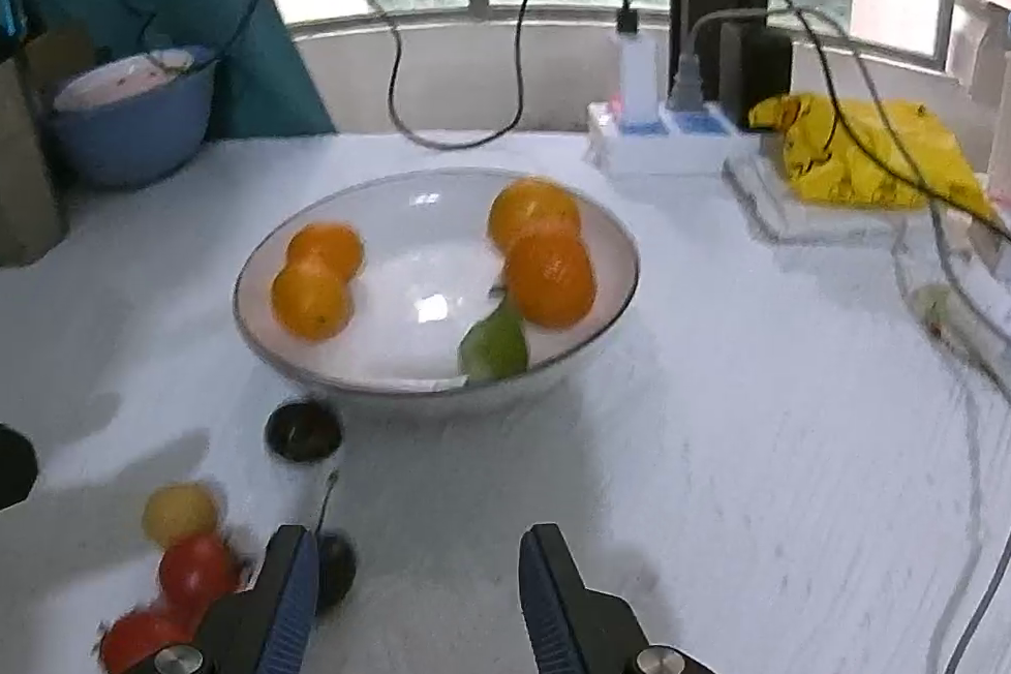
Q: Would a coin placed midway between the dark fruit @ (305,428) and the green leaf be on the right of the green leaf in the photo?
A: no
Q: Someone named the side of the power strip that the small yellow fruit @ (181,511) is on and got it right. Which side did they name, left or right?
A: left
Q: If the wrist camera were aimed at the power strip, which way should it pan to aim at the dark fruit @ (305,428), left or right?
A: left
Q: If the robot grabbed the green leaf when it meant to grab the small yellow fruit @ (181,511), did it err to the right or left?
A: right
